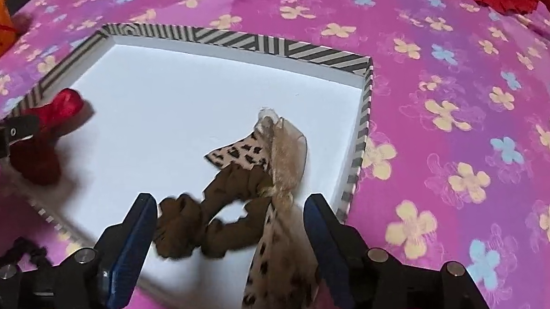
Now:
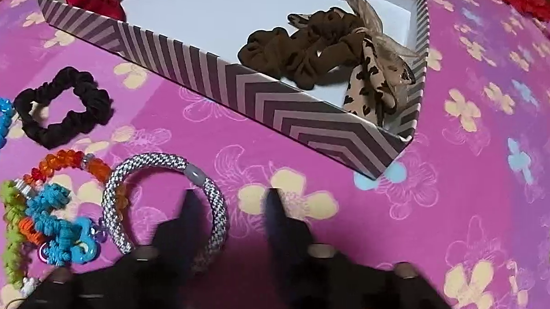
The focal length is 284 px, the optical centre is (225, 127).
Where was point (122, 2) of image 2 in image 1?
[58, 144]
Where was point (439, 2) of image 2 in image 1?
[402, 50]
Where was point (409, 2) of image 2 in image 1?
[357, 79]
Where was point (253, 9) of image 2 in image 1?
[174, 143]
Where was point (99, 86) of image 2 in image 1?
[49, 253]
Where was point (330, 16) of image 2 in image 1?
[236, 172]
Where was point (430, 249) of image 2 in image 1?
out of view
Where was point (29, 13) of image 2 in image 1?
out of view
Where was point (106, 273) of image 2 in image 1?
on the gripper
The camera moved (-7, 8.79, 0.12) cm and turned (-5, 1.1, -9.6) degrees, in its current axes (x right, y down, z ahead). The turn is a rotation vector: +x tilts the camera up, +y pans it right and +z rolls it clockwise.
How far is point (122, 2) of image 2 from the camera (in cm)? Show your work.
Same point in image 1: (58, 144)
Lens distortion: too large to triangulate
Depth ≈ 25.0 cm
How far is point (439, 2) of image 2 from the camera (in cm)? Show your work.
Same point in image 1: (402, 50)
Lens distortion: too large to triangulate
Depth ≈ 26.9 cm
